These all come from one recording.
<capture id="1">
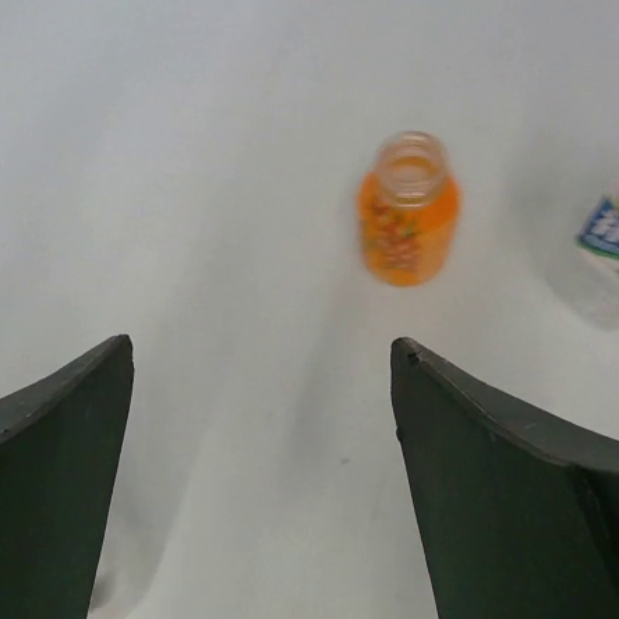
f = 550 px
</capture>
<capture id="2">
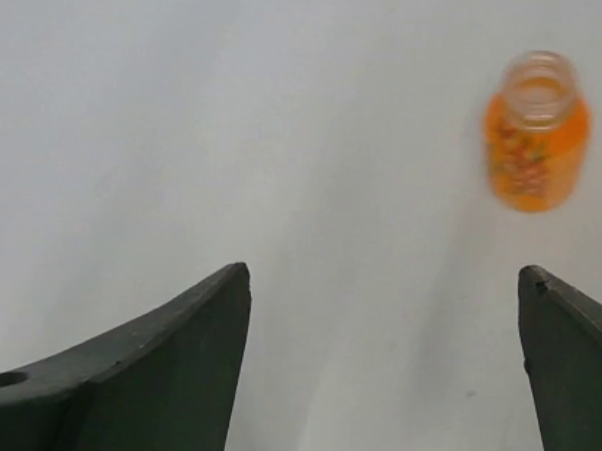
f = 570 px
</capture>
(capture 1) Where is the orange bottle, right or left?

right

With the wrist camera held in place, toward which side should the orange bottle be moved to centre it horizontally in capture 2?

left

